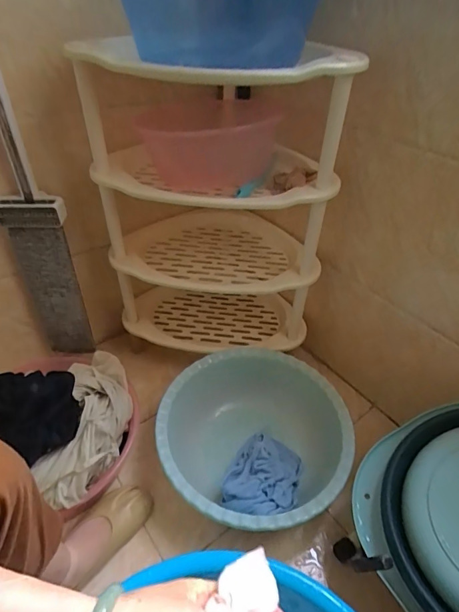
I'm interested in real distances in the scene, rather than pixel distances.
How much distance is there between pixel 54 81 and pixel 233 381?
0.643m

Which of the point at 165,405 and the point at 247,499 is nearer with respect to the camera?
the point at 247,499

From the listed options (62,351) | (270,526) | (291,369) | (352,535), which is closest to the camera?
(270,526)

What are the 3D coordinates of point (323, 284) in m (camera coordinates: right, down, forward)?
(0.229, -0.053, 0.935)

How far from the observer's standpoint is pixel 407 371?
814 mm

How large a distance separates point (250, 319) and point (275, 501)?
1.511 feet

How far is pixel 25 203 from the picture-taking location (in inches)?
27.51

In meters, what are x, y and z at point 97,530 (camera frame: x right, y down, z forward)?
(-0.234, 0.397, 0.675)

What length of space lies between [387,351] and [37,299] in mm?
784

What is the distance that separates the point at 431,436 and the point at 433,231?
0.346 meters

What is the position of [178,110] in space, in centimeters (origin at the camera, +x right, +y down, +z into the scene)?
(-9.5, -36.6, 71.3)

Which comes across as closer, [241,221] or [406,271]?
[406,271]

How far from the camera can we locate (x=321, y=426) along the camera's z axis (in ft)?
2.650

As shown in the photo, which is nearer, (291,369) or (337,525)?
(337,525)

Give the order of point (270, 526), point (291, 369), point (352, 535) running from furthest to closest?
point (291, 369), point (352, 535), point (270, 526)

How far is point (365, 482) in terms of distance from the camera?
643mm

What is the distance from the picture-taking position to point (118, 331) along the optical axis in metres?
1.031

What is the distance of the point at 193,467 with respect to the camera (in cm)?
79.5

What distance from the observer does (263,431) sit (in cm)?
83.4

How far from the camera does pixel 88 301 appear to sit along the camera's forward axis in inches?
38.71

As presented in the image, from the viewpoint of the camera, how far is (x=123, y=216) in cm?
81.7

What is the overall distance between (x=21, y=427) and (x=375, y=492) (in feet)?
1.935

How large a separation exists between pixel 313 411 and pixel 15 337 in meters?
0.684
